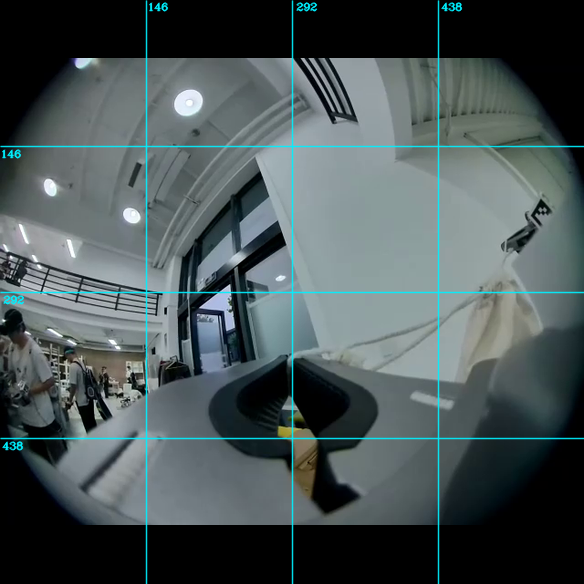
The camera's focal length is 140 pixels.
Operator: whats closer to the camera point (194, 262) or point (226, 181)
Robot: point (226, 181)
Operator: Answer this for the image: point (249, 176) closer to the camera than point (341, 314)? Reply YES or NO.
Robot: NO
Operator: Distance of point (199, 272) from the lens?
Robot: about 2.99 m
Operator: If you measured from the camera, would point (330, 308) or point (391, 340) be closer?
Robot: point (391, 340)
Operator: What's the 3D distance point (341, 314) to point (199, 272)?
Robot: about 3.37 m
